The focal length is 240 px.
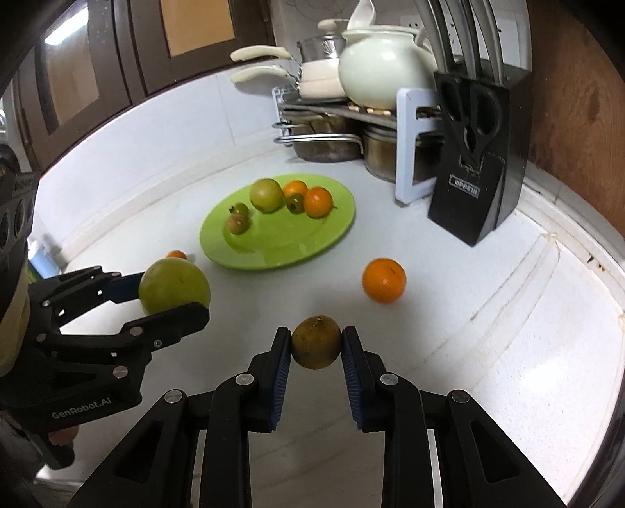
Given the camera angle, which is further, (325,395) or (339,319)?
(339,319)

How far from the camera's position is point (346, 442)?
0.462ft

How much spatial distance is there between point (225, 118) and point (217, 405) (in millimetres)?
596

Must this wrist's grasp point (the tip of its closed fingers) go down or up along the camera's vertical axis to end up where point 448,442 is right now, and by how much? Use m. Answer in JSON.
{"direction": "down", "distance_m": 0.016}

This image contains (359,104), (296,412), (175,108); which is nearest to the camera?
(296,412)

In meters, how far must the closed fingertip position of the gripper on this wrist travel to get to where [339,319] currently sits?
0.090

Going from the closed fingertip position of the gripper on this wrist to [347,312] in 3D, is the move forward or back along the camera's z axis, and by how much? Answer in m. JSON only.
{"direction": "forward", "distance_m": 0.091}

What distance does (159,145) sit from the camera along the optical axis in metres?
0.416

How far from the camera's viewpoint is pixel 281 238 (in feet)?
0.984

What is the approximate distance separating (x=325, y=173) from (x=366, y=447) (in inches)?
16.72

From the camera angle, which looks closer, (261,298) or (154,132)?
(261,298)

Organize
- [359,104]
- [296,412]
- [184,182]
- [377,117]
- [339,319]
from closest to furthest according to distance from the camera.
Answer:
[296,412], [339,319], [377,117], [359,104], [184,182]

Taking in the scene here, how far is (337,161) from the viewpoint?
0.459m

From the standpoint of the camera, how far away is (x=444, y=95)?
17.1 cm

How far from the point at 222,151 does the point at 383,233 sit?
0.447 m

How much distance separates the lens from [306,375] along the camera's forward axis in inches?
7.22

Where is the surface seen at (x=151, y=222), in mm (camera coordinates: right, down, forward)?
(-342, -95, 410)

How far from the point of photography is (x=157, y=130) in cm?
39.1

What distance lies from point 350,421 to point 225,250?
0.236 meters

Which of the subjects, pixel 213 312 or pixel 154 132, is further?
pixel 154 132

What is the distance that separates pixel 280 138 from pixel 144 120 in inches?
13.00

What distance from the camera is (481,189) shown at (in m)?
0.211

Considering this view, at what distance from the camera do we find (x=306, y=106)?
1.245 ft

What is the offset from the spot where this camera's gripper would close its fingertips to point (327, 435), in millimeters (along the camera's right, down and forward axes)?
(7, 86, 18)

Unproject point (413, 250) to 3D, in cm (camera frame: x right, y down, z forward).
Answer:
(11.3, -2.1, 26.4)

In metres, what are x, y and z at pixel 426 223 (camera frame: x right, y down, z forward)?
(0.148, -0.061, 0.296)

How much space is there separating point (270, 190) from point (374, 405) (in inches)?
12.04
